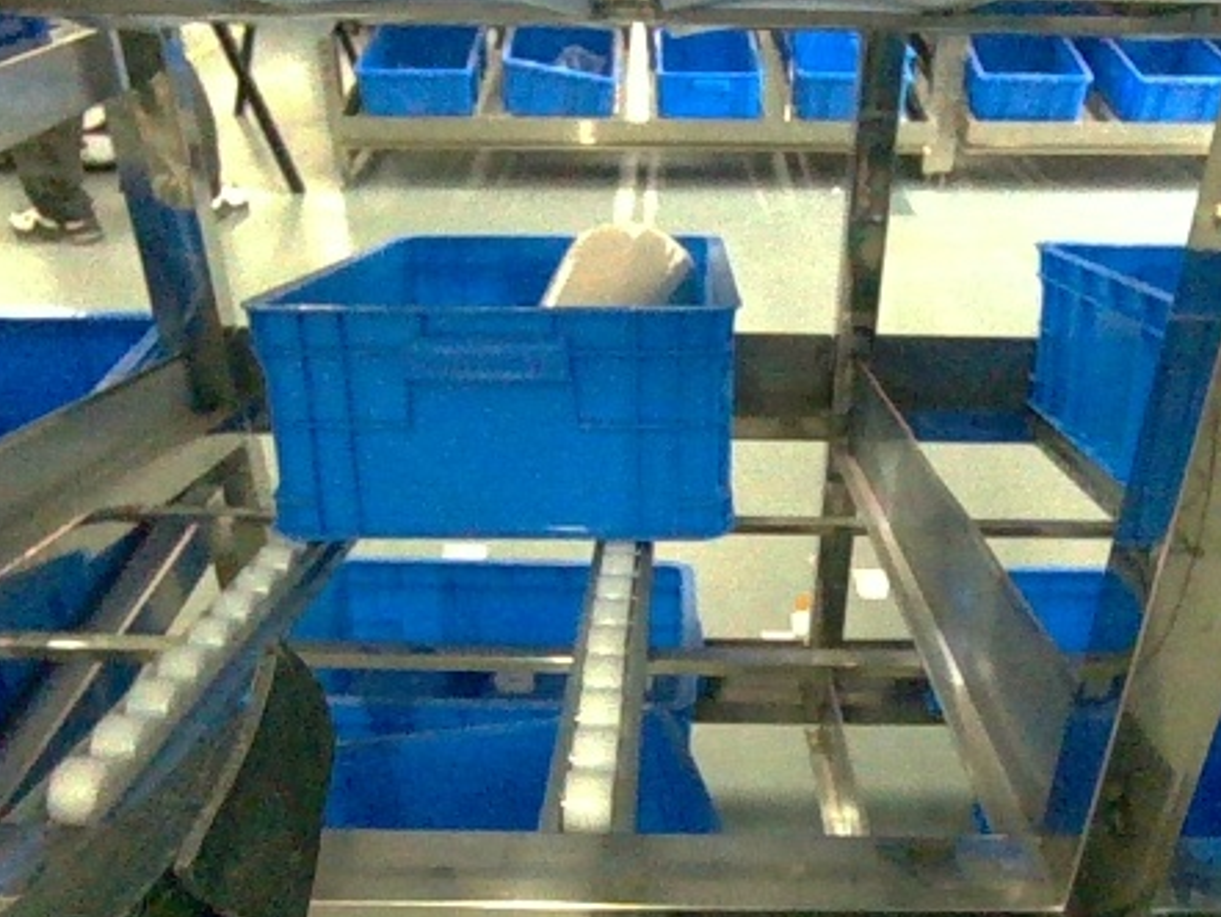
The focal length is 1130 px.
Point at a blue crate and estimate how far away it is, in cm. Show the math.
Position in the image: (448, 407)
Edges: (269, 389), (730, 389)
Span in the image = 730 - 269 = 461 px
Actual span: about 30.2 cm
Depth = focal length * actual span / span in the image = 1130 * 30.2 / 461 = 74.0 cm
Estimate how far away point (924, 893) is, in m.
0.460
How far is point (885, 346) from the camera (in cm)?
111.9
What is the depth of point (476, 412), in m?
0.735
